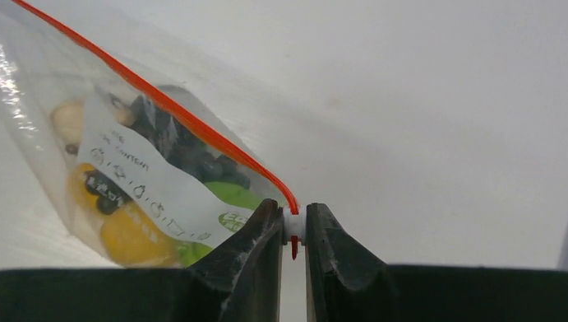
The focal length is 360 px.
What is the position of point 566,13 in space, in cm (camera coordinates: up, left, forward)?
(19.4, -37.3, 44.6)

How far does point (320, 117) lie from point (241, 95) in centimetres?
9.0

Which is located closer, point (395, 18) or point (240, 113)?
point (240, 113)

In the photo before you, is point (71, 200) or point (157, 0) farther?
point (157, 0)

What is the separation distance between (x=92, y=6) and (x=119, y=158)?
0.227 metres

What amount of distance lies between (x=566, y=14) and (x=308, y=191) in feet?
1.368

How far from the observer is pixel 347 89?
0.399 m

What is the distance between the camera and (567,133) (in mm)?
431

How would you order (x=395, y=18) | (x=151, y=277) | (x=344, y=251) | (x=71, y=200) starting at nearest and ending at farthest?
(x=151, y=277), (x=344, y=251), (x=71, y=200), (x=395, y=18)

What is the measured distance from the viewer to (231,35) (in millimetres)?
389

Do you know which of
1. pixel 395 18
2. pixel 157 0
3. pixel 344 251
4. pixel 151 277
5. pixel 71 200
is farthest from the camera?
pixel 395 18

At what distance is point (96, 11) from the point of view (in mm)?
374

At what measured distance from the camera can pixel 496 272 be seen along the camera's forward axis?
0.033 metres

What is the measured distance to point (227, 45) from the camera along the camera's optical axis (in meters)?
0.387

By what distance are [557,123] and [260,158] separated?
0.378 meters

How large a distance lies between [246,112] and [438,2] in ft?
0.895

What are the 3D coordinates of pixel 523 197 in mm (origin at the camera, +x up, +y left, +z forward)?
(-44, -292, 415)

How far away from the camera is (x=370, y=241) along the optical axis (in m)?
0.388

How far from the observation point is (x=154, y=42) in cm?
37.8

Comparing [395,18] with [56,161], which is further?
[395,18]

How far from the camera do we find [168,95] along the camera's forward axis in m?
0.374

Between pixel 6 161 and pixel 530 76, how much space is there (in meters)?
0.595

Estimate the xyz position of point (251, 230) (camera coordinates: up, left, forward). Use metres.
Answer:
(-0.021, 0.010, 0.107)
